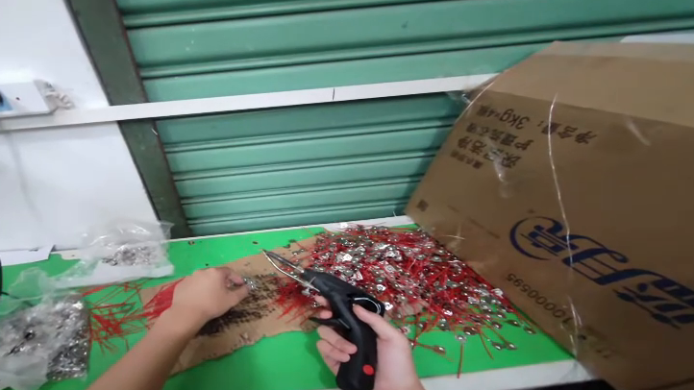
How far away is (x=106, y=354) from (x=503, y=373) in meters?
0.515

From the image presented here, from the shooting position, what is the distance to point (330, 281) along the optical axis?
0.397m

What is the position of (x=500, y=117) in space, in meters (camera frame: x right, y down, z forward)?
(0.198, -0.143, 0.557)

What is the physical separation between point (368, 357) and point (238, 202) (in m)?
0.432

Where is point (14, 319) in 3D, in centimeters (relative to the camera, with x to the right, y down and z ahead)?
(-48.4, 24.8, 29.1)

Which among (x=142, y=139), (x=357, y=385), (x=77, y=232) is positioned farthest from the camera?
(x=77, y=232)

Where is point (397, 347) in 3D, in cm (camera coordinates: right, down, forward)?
(5.5, 22.9, 36.2)

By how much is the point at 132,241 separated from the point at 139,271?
0.098m

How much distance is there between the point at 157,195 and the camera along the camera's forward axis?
49.3 cm

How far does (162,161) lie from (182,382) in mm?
439

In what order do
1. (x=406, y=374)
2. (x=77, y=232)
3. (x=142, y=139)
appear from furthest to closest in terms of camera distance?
(x=77, y=232) > (x=142, y=139) > (x=406, y=374)

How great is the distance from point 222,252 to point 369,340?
329mm

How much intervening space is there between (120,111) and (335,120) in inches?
13.66

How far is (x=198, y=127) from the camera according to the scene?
46.2 cm

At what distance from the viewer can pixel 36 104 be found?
0.300 meters

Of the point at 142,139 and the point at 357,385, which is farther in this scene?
the point at 142,139

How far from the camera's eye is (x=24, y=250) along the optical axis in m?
0.444

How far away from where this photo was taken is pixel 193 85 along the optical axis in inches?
16.54

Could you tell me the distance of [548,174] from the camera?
49.9cm

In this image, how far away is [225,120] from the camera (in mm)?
473

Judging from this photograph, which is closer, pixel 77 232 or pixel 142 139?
pixel 142 139

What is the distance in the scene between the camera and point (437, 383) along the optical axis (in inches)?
15.62

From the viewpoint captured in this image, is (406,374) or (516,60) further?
(516,60)
